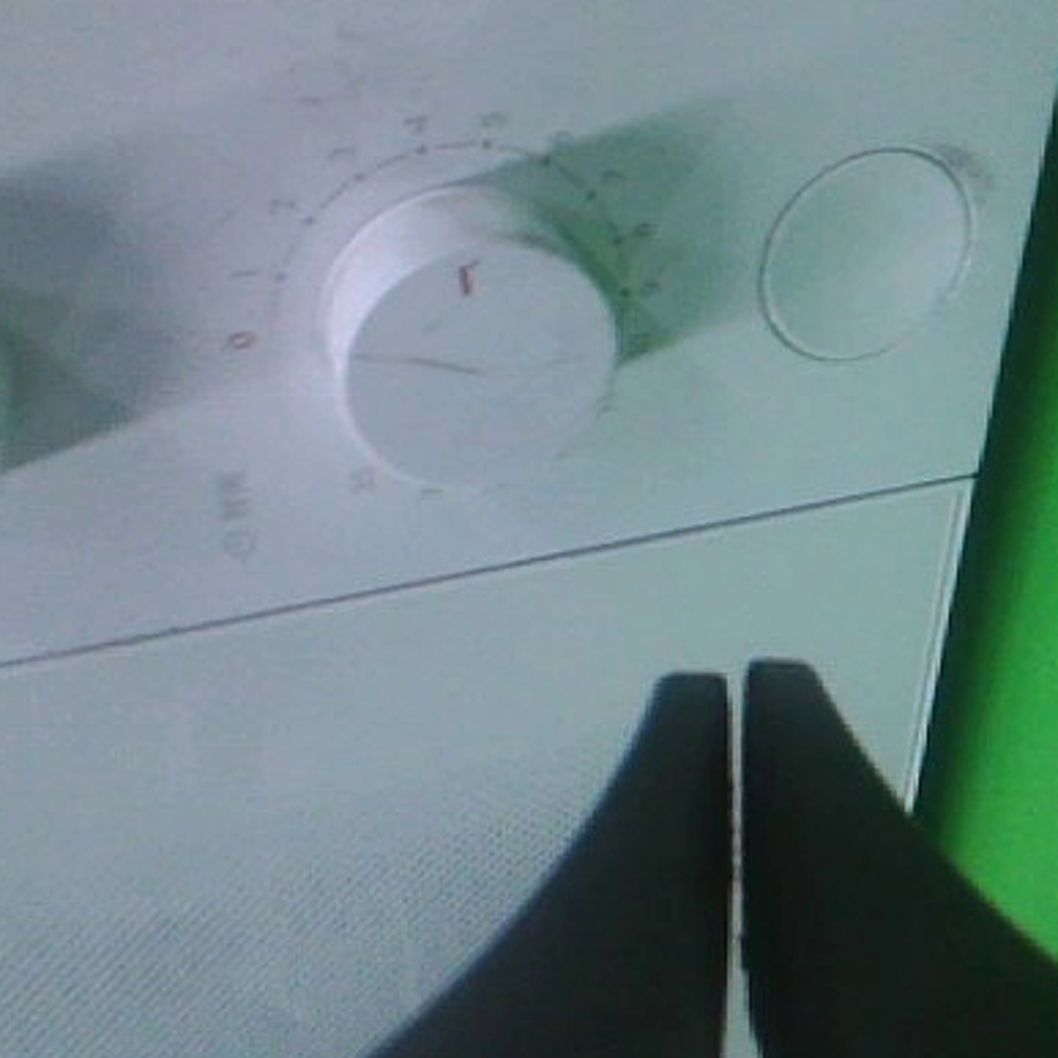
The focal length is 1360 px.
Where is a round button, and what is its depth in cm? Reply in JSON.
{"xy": [867, 252], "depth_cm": 20.4}
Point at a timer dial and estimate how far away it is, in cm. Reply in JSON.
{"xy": [474, 334], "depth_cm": 17.2}
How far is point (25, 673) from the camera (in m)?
0.196
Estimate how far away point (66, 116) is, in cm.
15.8
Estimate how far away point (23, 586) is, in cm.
18.8
